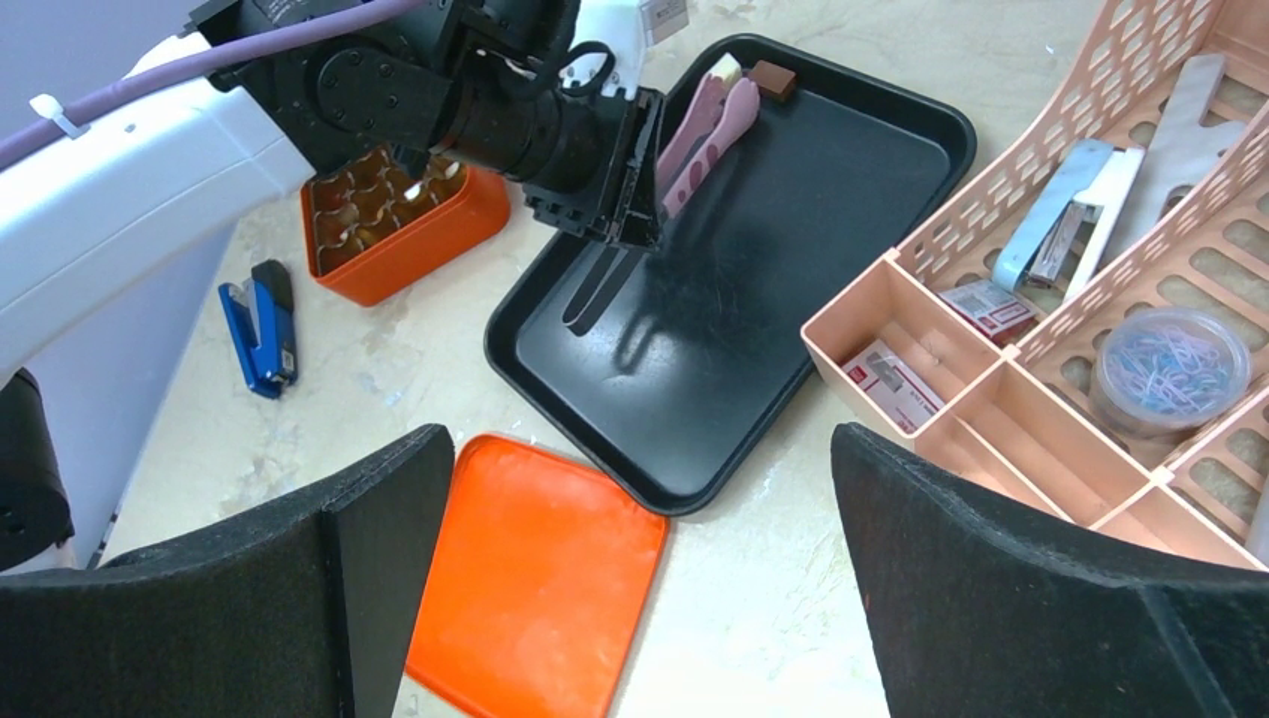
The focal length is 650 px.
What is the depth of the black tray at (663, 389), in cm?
47.3
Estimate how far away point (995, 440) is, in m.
0.38
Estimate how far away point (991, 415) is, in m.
0.38
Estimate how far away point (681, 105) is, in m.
0.54
